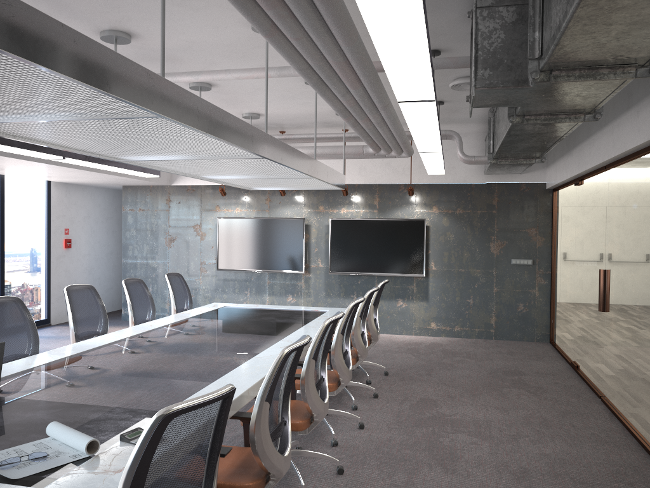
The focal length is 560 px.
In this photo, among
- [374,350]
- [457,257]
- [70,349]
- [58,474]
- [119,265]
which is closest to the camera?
[58,474]

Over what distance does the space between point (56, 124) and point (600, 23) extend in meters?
2.89

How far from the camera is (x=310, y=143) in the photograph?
976cm

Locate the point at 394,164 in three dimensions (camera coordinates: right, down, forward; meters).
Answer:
(1.17, -1.33, 9.44)

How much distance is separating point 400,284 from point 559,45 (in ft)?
22.4

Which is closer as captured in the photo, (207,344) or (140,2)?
(140,2)

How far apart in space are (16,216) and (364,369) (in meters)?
6.42

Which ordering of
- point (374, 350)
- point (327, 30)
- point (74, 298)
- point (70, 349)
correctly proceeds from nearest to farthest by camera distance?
point (327, 30)
point (70, 349)
point (74, 298)
point (374, 350)

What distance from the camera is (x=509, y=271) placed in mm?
9063

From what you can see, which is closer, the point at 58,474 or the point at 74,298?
the point at 58,474

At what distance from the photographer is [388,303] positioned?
31.2 ft

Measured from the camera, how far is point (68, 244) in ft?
34.0

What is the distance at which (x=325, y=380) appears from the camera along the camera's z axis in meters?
4.04

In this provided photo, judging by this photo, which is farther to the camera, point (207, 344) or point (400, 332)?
point (400, 332)

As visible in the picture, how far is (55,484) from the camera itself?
83.9 inches

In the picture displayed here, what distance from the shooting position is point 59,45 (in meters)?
2.09

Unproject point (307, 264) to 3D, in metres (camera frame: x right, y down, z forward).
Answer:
(-0.30, 0.35, 9.81)

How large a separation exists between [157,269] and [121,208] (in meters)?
2.38

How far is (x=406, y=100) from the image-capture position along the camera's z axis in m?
3.12

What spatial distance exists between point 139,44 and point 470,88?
2890mm

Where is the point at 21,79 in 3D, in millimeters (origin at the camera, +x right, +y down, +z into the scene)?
(-1221, -659, 2262)

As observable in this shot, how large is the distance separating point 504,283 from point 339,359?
5262 mm

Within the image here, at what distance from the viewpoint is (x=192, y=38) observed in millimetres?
4797
